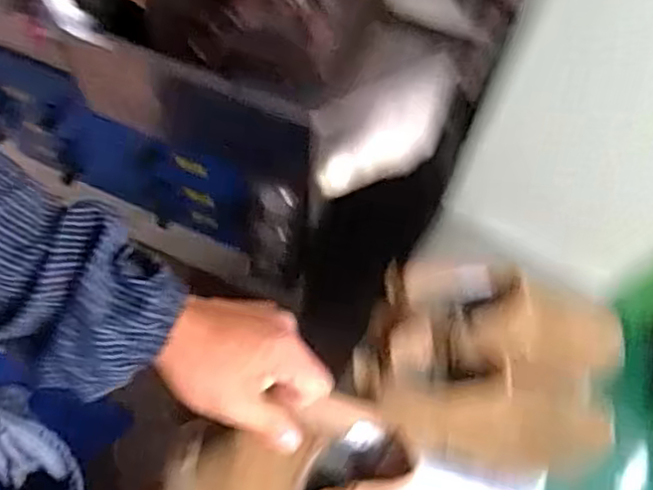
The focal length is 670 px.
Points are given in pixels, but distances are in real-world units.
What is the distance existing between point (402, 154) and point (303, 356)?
31.8cm

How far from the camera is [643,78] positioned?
65.2 cm

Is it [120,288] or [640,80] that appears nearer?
[120,288]

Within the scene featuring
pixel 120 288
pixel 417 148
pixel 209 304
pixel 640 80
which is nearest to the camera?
pixel 120 288

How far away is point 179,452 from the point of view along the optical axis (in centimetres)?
52.6

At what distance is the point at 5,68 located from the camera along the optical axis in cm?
111.1

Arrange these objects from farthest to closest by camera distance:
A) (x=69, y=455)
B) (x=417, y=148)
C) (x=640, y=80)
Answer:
(x=417, y=148) > (x=640, y=80) > (x=69, y=455)

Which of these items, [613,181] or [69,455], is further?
[613,181]

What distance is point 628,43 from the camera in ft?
2.08

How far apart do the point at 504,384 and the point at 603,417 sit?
0.21 meters

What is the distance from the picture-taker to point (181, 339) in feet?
1.44

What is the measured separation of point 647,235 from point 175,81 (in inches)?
20.27

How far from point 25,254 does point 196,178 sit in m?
0.74

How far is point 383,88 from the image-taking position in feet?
2.14

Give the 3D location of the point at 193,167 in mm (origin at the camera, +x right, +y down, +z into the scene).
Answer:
(-231, -130, 1123)

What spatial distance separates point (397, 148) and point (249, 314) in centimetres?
30.8

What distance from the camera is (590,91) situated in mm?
681

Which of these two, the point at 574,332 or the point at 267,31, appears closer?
the point at 267,31

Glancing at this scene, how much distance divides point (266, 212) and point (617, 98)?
565 mm

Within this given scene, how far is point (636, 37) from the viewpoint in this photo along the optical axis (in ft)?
2.06

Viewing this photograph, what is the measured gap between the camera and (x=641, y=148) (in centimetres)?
70.1

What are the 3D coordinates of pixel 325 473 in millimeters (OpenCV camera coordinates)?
(-3, 173, 504)

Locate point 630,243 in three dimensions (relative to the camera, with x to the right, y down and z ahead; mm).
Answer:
(318, 0, 764)
